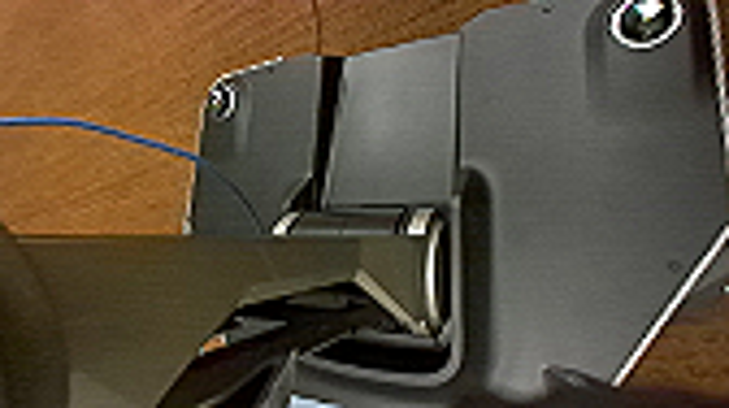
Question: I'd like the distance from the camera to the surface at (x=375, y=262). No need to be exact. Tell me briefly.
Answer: From where the picture was taken, the surface at (x=375, y=262) is about 28 cm away.

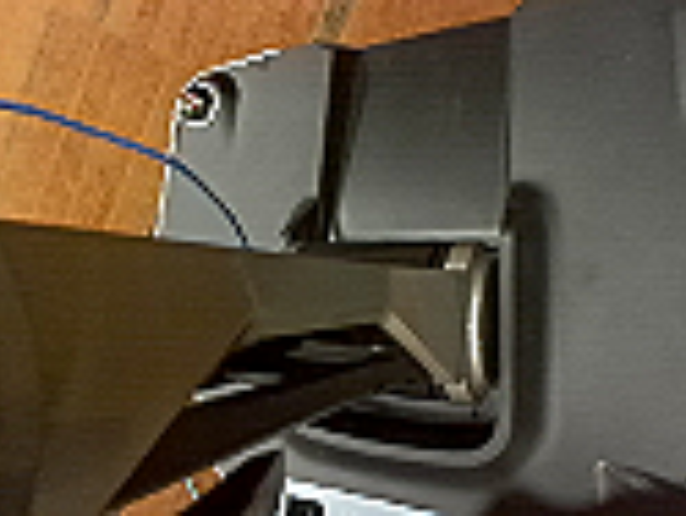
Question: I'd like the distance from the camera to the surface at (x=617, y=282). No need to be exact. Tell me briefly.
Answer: From where the picture was taken, the surface at (x=617, y=282) is about 36 cm away.

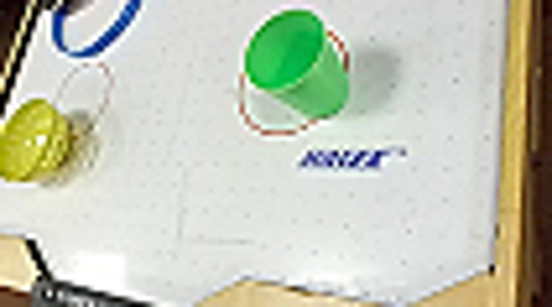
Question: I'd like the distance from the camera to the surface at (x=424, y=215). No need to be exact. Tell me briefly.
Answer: From where the picture was taken, the surface at (x=424, y=215) is about 36 cm away.

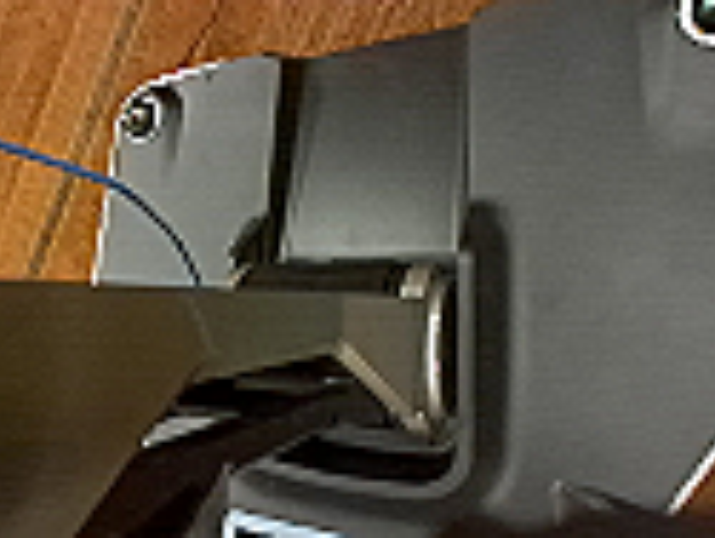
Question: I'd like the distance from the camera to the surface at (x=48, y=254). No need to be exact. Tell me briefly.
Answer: From where the picture was taken, the surface at (x=48, y=254) is about 102 cm away.

